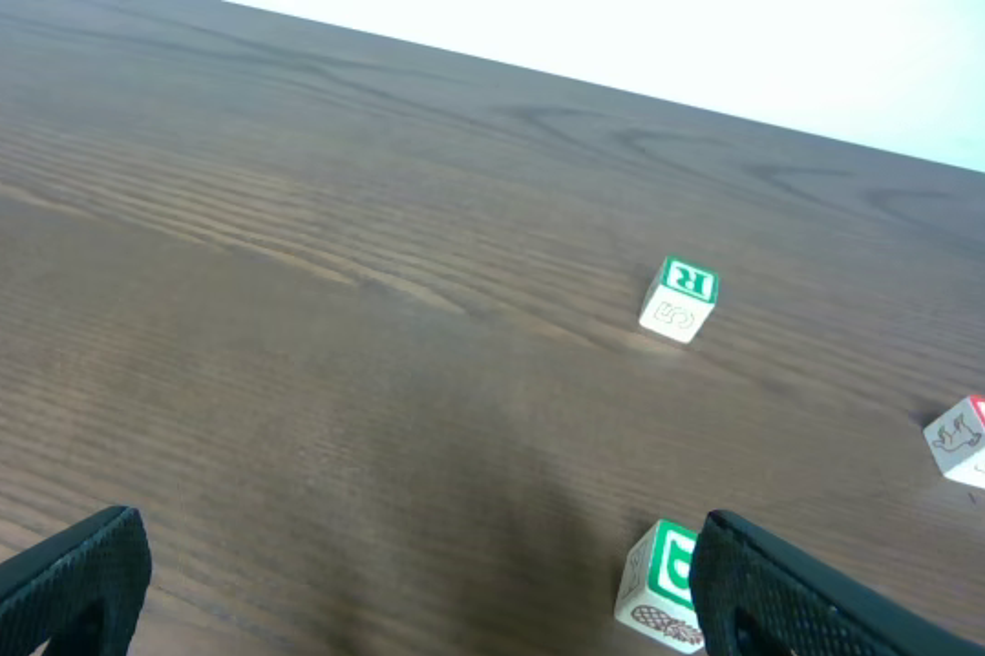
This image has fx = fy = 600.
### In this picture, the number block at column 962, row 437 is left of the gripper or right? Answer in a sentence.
For the number block at column 962, row 437, it's right.

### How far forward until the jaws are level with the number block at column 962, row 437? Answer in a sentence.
I'd say 15.9 cm.

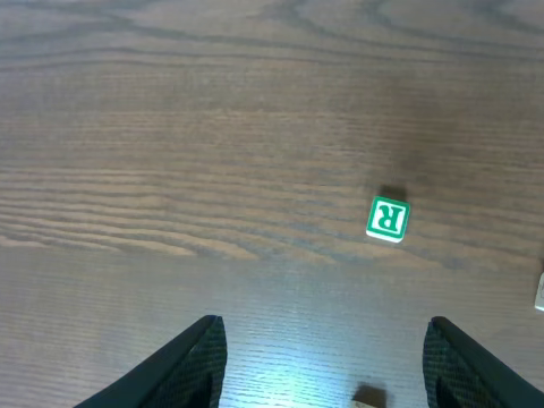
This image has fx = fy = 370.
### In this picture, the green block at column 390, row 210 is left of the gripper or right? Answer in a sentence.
For the green block at column 390, row 210, it's right.

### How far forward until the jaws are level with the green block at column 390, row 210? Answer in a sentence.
I'd say 19.2 cm.

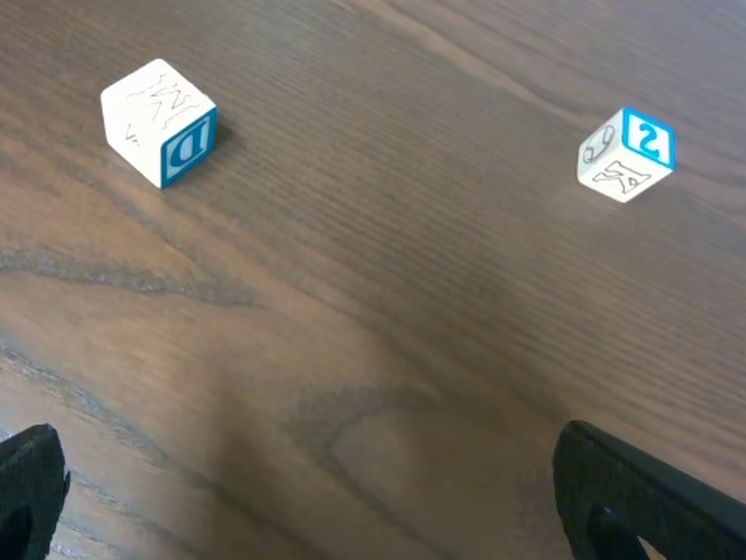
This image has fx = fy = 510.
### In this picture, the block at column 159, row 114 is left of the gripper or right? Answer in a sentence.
For the block at column 159, row 114, it's left.

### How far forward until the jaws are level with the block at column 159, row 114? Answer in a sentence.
I'd say 11.2 cm.

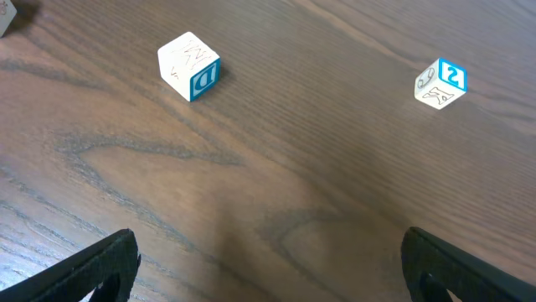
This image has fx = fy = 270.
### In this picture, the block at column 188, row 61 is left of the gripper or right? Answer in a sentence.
For the block at column 188, row 61, it's left.

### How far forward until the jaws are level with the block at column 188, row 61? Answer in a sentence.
I'd say 11.2 cm.

